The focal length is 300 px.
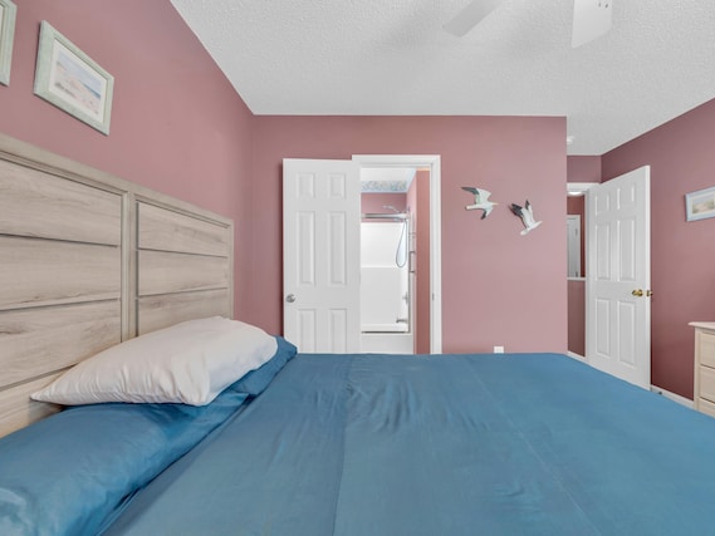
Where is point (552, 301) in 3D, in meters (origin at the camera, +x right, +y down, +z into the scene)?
(1.73, 0.30, 2.58)

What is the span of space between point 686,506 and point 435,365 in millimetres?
980

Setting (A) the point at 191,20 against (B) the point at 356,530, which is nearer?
(B) the point at 356,530

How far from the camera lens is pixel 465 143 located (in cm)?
261

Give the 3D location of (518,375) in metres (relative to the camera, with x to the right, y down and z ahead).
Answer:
(0.74, 0.49, 1.33)

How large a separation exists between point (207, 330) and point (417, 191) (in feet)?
10.2

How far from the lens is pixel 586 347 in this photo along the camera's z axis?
10.8ft

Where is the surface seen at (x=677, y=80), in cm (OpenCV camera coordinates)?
(226, -132, 201)

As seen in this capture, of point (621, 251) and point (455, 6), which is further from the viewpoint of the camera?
point (621, 251)

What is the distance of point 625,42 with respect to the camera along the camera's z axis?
1.68 meters

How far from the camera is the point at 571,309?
3.73 m

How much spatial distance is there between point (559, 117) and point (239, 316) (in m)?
3.20

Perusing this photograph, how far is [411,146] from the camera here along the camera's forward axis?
2625mm

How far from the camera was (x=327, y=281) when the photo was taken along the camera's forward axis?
2.58 metres

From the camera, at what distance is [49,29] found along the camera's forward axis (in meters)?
0.99

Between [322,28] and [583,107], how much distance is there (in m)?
2.17

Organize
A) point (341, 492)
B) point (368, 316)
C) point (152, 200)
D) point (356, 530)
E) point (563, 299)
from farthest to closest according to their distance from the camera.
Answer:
point (368, 316), point (563, 299), point (152, 200), point (341, 492), point (356, 530)

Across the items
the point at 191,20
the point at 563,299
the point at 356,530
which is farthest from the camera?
the point at 563,299

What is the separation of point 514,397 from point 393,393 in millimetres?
457

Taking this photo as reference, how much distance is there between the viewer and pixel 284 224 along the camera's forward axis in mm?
2590

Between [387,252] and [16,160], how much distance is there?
14.9 ft

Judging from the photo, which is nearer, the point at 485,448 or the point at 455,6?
the point at 485,448

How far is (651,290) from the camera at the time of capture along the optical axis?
9.03ft
